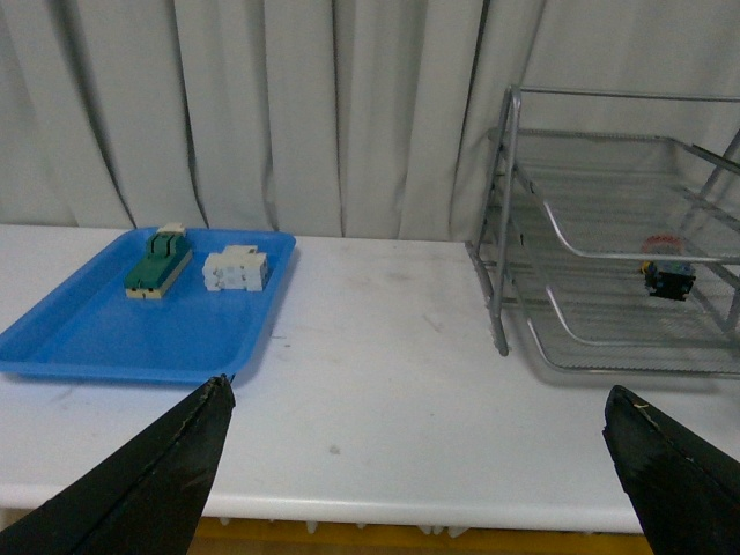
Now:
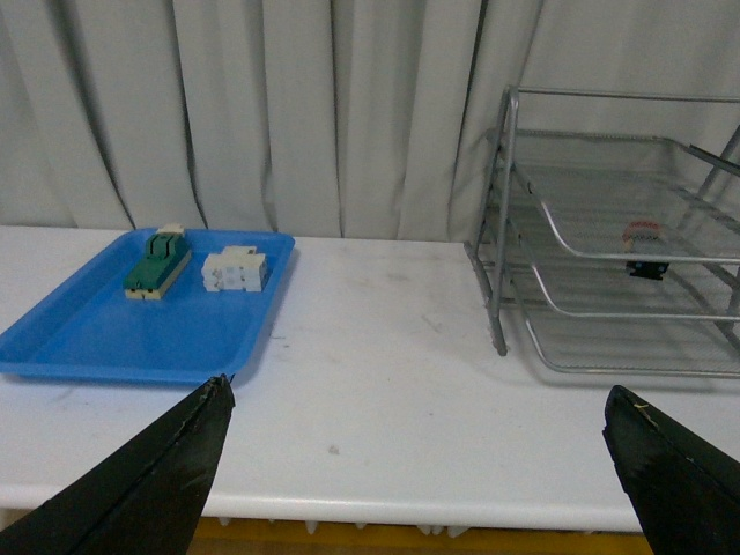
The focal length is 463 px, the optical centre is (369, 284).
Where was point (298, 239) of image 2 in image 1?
[299, 239]
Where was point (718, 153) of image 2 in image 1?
[721, 152]
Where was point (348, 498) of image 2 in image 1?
[349, 499]
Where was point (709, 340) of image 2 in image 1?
[711, 340]
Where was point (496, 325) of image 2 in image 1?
[498, 325]
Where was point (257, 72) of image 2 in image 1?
[258, 71]
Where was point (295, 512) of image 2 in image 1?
[296, 513]
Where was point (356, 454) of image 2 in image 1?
[357, 455]
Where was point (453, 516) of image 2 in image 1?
[454, 516]
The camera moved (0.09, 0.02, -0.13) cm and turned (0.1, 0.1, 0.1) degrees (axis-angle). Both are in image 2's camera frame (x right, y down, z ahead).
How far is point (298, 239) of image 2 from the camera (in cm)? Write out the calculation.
Match in image 1: (299, 239)
Lens distortion: small
Corrected for the turn = (299, 239) rotated by (-0.1, -0.1, -0.1) degrees = (298, 240)
Disparity in y = 240 − 239 = 1 px, too small to triangulate
Depth ≈ 76.4 cm
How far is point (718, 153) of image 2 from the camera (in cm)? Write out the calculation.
Match in image 1: (721, 152)
Lens distortion: small
Corrected for the turn = (721, 152) rotated by (-0.1, -0.1, -0.1) degrees = (719, 152)
Disparity in x = 719 − 718 = 1 px, too small to triangulate
Depth ≈ 62.4 cm
